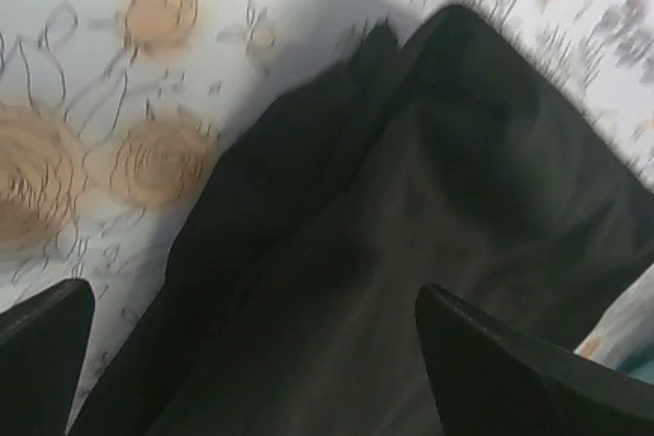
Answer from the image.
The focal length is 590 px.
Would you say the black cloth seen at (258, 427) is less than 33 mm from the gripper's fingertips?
no

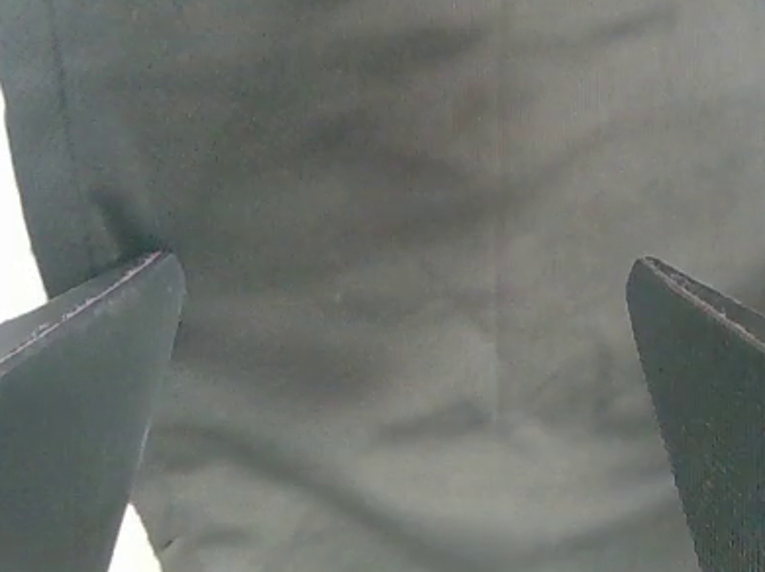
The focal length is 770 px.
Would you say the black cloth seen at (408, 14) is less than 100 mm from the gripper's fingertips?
yes

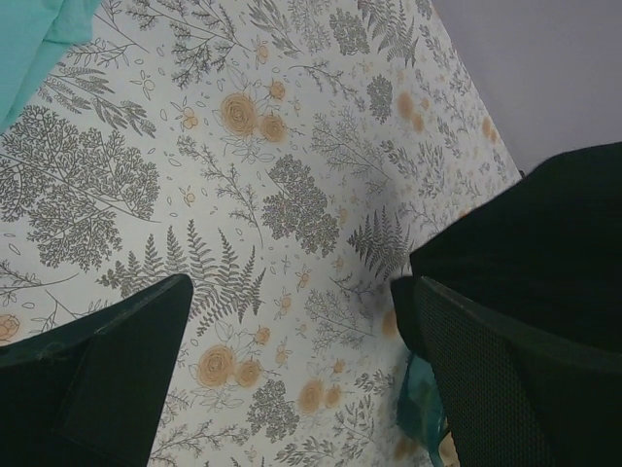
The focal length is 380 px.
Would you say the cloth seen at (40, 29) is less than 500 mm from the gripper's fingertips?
yes

